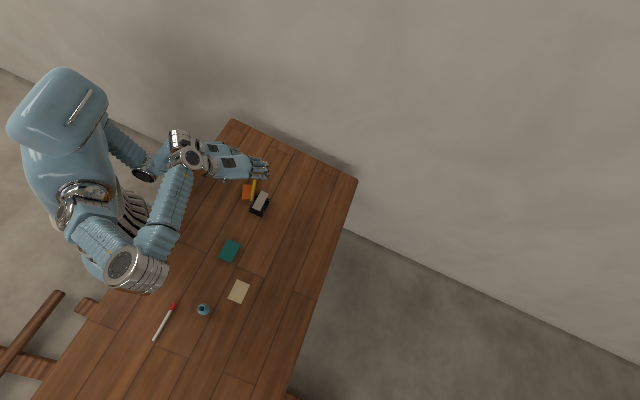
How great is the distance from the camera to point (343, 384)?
1.729 m

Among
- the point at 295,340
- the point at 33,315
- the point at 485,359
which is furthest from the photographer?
the point at 485,359

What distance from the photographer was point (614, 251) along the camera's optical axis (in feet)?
4.345

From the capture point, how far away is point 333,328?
1.841m

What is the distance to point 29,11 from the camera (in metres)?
1.333

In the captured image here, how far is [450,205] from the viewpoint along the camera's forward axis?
1.462 m

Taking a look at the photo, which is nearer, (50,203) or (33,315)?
(50,203)

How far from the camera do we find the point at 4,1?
4.378 ft

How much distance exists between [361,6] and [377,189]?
92.5 cm

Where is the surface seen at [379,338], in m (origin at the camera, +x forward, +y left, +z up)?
(1.898, -0.402, -0.937)

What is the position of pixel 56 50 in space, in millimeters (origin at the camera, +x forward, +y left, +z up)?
(1517, 1424, 808)

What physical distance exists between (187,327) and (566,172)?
58.43 inches

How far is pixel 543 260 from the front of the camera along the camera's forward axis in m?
1.589

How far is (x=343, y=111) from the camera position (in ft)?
3.871

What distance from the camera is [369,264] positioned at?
2089 millimetres

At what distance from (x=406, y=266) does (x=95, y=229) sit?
1.972 m

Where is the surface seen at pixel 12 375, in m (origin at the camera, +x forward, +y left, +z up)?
(1.349, 1.478, -0.843)

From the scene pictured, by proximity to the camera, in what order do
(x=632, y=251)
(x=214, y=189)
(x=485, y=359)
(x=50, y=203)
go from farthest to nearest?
(x=485, y=359), (x=632, y=251), (x=214, y=189), (x=50, y=203)

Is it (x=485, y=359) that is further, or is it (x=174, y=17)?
(x=485, y=359)

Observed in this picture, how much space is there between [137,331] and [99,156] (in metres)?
0.570

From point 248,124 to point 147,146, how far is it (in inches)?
38.11

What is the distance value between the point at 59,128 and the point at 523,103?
1.249m

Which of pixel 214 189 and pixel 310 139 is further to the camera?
pixel 310 139
